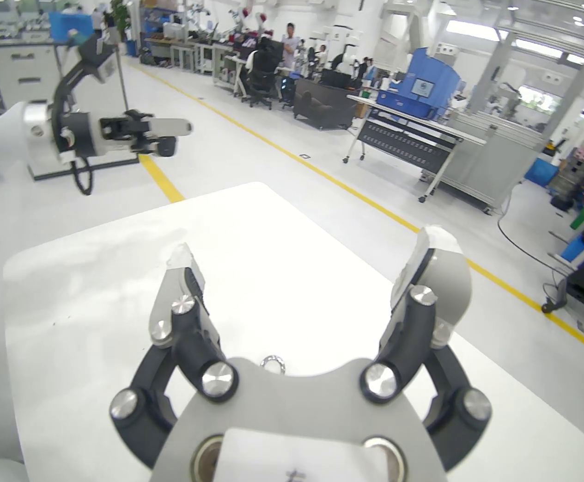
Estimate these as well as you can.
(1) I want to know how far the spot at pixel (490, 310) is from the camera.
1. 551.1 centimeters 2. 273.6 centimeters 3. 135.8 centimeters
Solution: 3
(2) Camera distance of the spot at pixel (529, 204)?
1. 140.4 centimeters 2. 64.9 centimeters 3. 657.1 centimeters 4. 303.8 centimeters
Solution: 4
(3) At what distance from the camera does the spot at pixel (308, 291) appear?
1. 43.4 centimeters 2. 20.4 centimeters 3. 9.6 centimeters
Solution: 1
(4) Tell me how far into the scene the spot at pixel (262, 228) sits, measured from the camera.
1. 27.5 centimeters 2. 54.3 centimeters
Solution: 2
